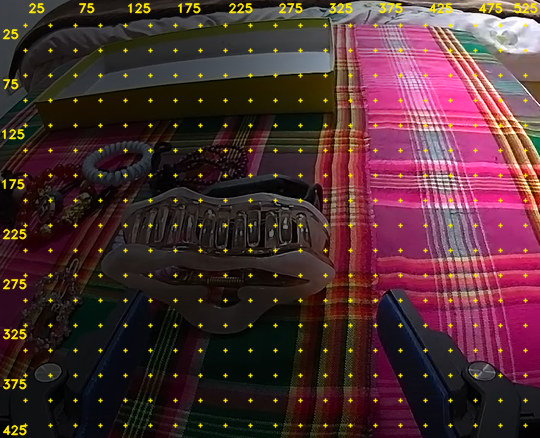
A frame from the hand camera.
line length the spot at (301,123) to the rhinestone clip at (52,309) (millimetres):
207
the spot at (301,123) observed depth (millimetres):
272
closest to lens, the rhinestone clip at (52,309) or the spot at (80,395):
spot at (80,395)
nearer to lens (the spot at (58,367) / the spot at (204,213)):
spot at (58,367)
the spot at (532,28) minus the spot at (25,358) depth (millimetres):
430
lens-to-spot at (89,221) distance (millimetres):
221
